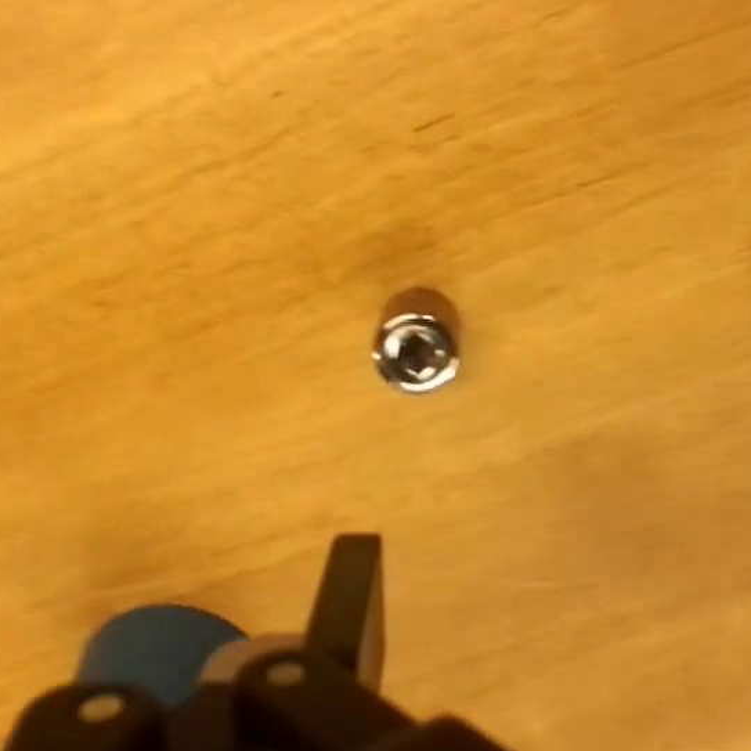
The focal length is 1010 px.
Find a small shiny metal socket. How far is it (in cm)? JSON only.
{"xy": [418, 331], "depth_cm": 31.1}
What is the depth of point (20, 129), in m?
0.312
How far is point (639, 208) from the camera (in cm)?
32.4
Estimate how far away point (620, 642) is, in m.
0.395
